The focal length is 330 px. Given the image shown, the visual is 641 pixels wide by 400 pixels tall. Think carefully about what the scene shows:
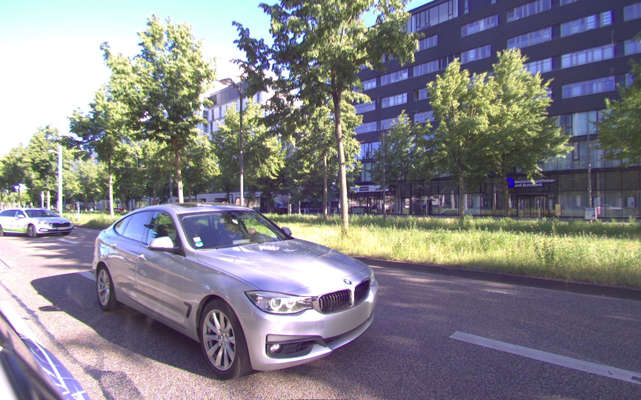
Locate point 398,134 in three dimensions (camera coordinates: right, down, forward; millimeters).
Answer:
(7999, -6105, 32329)

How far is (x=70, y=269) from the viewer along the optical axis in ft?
26.3

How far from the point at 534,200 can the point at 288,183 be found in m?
30.0

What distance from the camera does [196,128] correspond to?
15648mm

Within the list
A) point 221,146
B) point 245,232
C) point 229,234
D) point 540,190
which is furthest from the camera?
point 540,190

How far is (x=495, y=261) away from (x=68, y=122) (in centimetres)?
2530

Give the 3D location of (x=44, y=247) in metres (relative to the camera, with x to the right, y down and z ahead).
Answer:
(-10.15, 1.79, 12.47)

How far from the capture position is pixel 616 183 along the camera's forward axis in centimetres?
3302

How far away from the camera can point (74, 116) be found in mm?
21767

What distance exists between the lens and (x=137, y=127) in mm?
16193

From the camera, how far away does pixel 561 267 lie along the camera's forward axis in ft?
19.1

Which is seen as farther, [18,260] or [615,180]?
[615,180]

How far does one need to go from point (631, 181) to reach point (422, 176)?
88.8 ft

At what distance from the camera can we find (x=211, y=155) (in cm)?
3854

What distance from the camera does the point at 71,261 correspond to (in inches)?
362

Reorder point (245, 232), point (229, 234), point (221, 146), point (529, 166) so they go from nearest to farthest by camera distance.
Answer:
point (245, 232)
point (229, 234)
point (529, 166)
point (221, 146)

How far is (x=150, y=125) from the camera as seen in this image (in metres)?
16.4

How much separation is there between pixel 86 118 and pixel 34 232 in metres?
10.3

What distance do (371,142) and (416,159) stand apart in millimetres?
17954

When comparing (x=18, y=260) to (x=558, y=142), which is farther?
(x=558, y=142)

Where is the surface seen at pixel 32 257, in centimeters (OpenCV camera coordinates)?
(-859, 172, 1010)

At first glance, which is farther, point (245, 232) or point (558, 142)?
point (558, 142)

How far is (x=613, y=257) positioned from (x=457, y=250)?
2640mm
